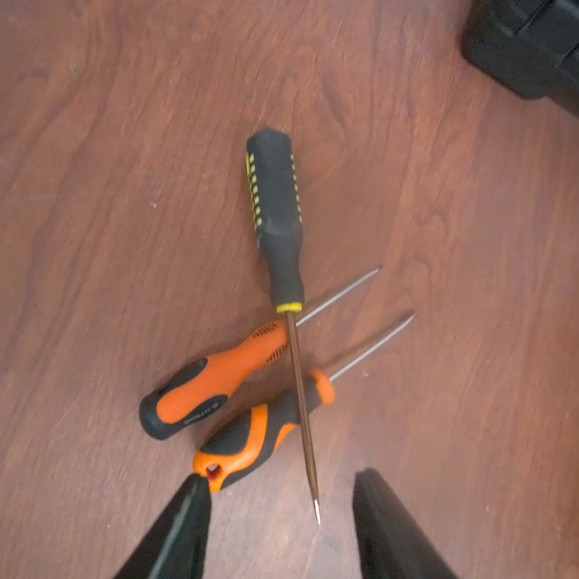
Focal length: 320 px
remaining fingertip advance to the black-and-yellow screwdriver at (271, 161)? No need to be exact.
0.12 m.
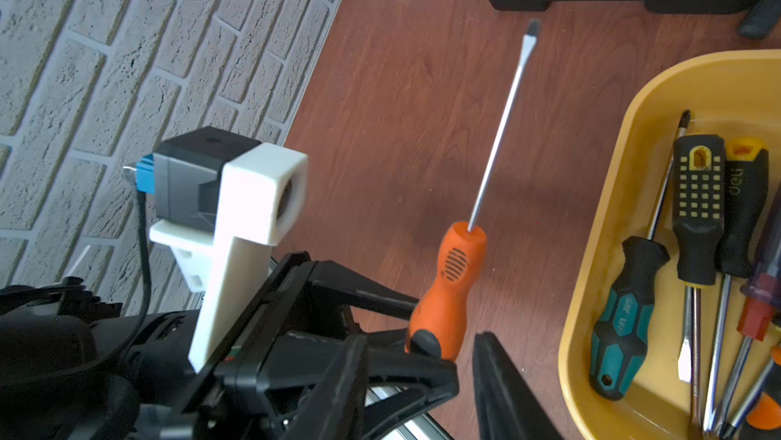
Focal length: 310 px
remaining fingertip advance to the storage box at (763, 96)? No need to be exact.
0.15 m.
